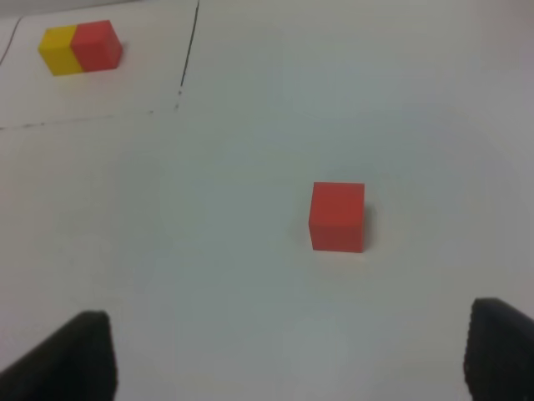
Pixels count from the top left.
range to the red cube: 37.1 centimeters
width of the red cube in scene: 4.0 centimeters
